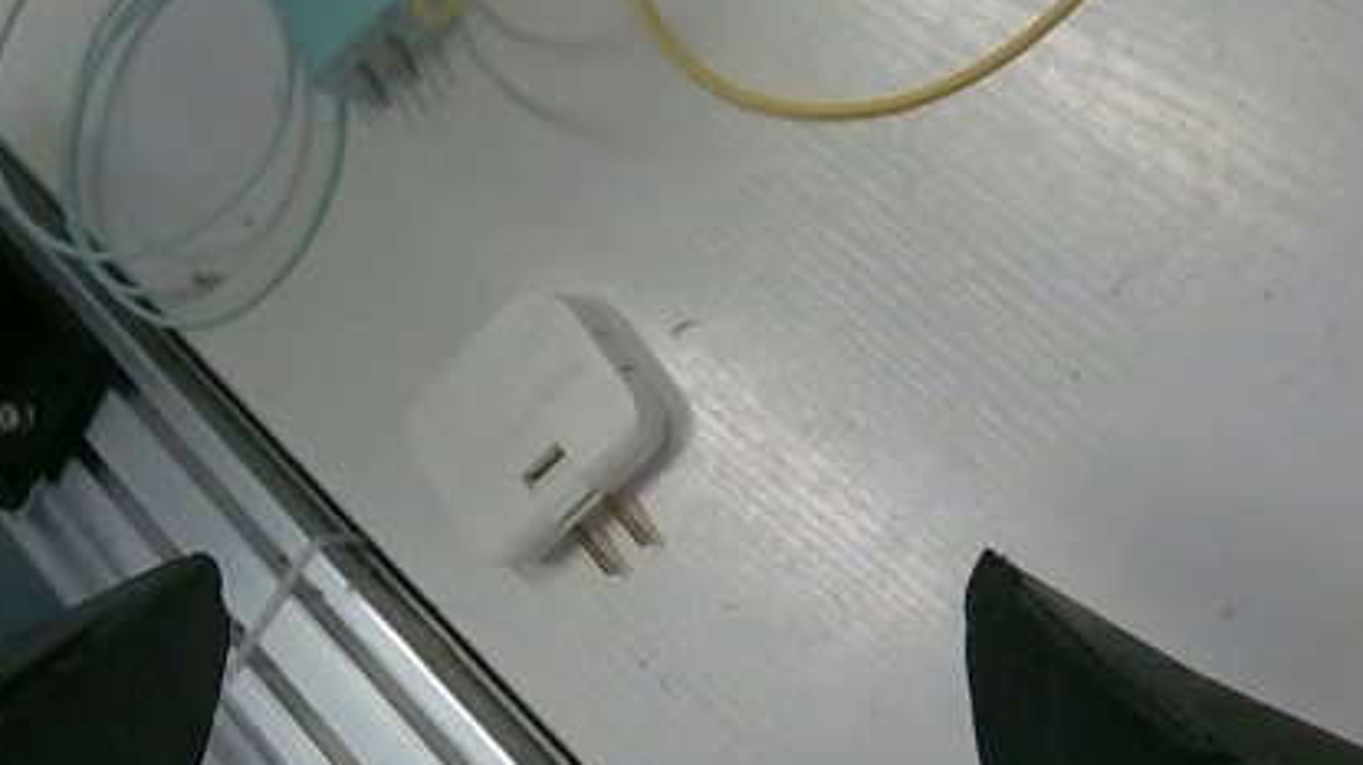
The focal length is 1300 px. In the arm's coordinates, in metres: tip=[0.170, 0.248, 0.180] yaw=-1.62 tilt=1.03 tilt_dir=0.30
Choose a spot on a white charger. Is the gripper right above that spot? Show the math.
White charger: at (546, 418)
Going straight down, the gripper lands at: (993, 552)
Gap right in the picture ≈ -0.111 m
Gap up in the picture ≈ 0.035 m
Picture right, in the arm's axes = (cos(yaw), sin(yaw)) = (cos(-1.62), sin(-1.62)) = (-0.049, -0.999)
Picture up, in the arm's axes = (-sin(yaw), cos(yaw)) = (0.999, -0.049)
Move = gap right * picture right + gap up * picture up = -0.111 * (-0.049, -0.999) + 0.035 * (0.999, -0.049) = (0.040, 0.109) m
New position = tip + move = (0.170, 0.248) + (0.040, 0.109) = (0.210, 0.357) m
Length of the move = sqrt(0.040^2 + 0.109^2) = 0.116 m
Lined up (within 0.02 m)? 0.116 >= 0.02, so no
